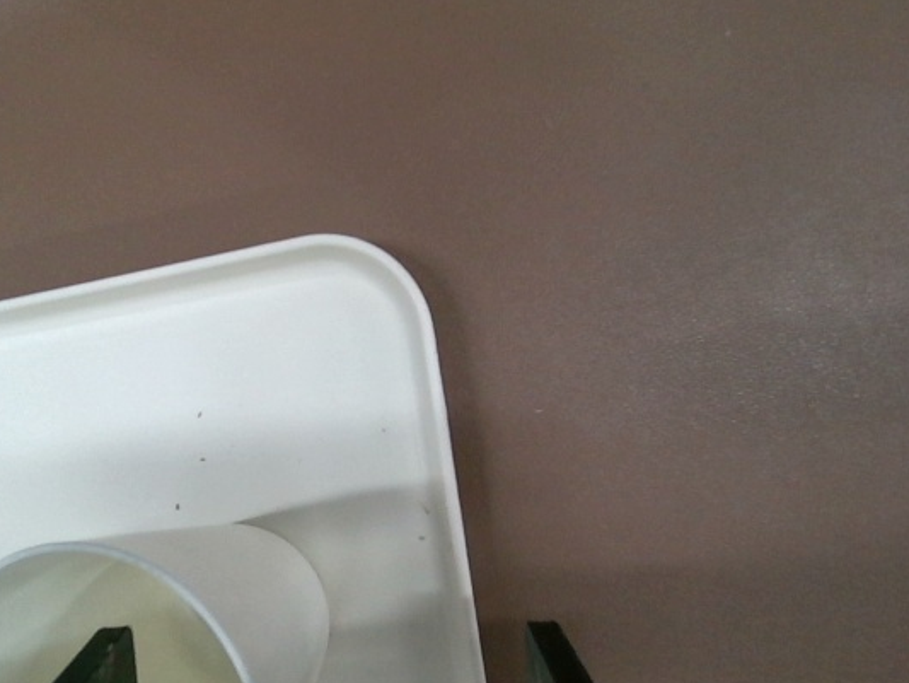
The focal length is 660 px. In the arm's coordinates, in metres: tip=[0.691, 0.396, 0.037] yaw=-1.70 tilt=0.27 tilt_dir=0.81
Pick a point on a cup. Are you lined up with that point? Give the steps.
Cup: at (224, 607)
Where the gripper would land: (330, 635)
Gap right in the image ≈ -0.012 m
Gap up in the image ≈ 0.017 m
Image right, in the arm's axes = (cos(yaw), sin(yaw)) = (cos(-1.70), sin(-1.70)) = (-0.129, -0.992)
Image up, in the arm's axes = (-sin(yaw), cos(yaw)) = (0.992, -0.129)
Move = gap right × image right + gap up × image up = -0.012 × (-0.129, -0.992) + 0.017 × (0.992, -0.129) = (0.018, 0.010) m
Target = tip + move = (0.691, 0.396) + (0.018, 0.010) = (0.709, 0.406) m
Length of the move = √(0.018² + 0.010²) = 0.021 m
Lined up (within 0.02 m)? 0.021 ≥ 0.02, so no
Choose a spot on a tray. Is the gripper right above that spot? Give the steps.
Tray: at (258, 385)
Where the gripper would land: (330, 635)
Gap right in the image ≈ -0.033 m
Gap up in the image ≈ 0.065 m
Image right, in the arm's axes = (cos(yaw), sin(yaw)) = (cos(-1.70), sin(-1.70)) = (-0.129, -0.992)
Image up, in the arm's axes = (-sin(yaw), cos(yaw)) = (0.992, -0.129)
Move = gap right × image right + gap up × image up = -0.033 × (-0.129, -0.992) + 0.065 × (0.992, -0.129) = (0.069, 0.024) m
Target = tip + move = (0.691, 0.396) + (0.069, 0.024) = (0.760, 0.420) m
Length of the move = √(0.069² + 0.024²) = 0.073 m
Lined up (within 0.02 m)? 0.073 ≥ 0.02, so no
